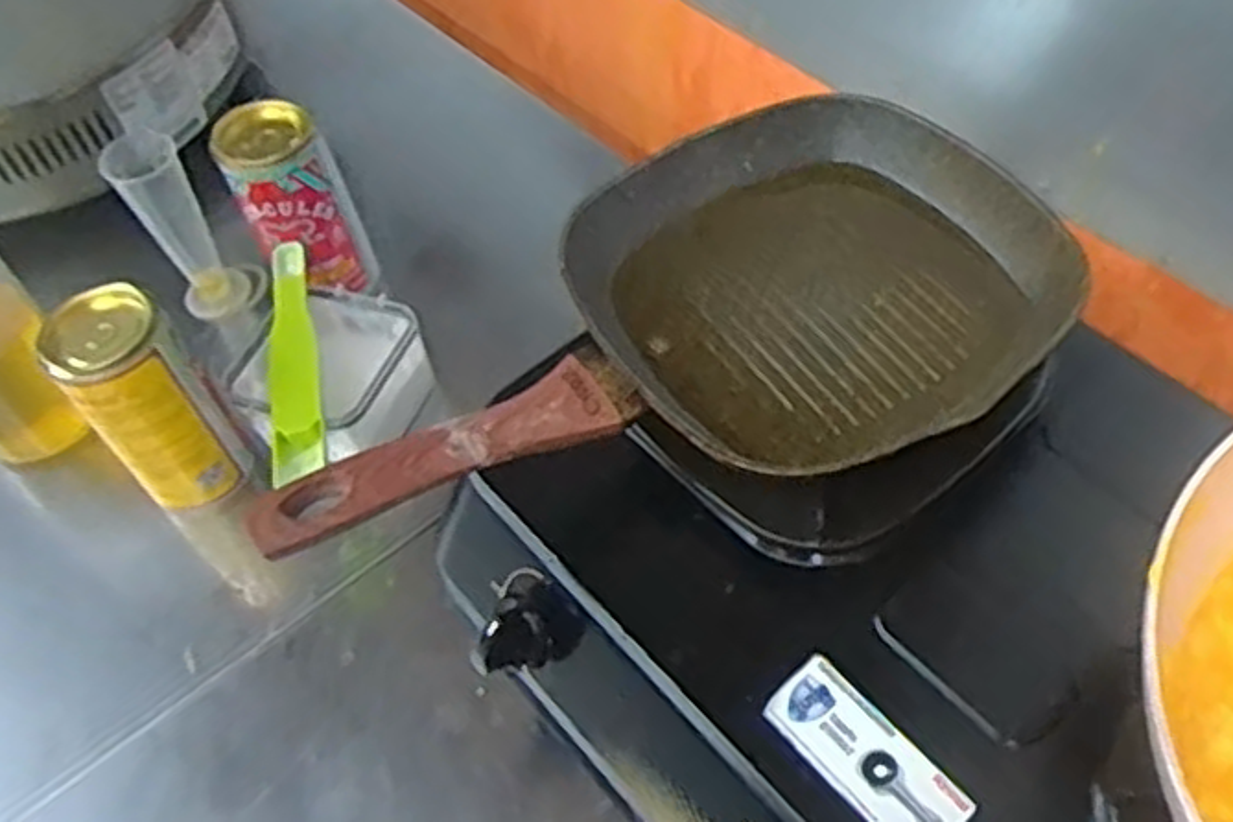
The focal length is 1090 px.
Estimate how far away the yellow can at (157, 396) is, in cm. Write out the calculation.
Edges: (70, 296), (221, 498)
Real size ≈ 15.9 cm
Size in the image = √((221 − 70)² + (498 − 296)²) = 252 px
Depth = focal length × real size / size in the image = 1090 × 15.9 / 252 = 68.8 cm
